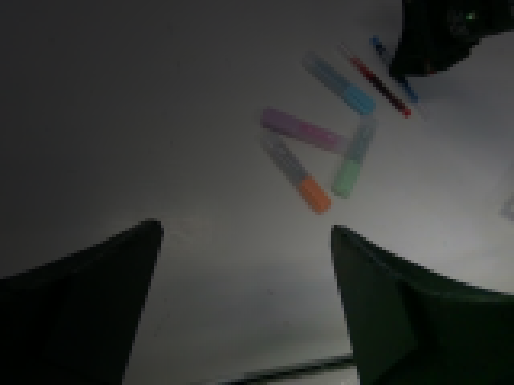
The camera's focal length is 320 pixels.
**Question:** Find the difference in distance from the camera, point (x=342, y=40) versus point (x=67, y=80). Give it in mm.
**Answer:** Roughly 74 mm.

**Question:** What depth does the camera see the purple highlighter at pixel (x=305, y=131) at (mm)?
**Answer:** Looks like 394 mm.

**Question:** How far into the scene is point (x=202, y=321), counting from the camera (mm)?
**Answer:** Point (x=202, y=321) sits about 346 mm away.

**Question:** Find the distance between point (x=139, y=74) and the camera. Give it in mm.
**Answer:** Maybe 386 mm.

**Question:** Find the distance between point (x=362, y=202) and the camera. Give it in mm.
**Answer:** Looks like 404 mm.

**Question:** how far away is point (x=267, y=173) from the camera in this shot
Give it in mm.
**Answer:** Close to 390 mm.

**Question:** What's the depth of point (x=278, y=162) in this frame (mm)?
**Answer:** Maybe 392 mm.

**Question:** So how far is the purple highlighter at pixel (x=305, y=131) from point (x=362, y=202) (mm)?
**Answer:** Approximately 117 mm.

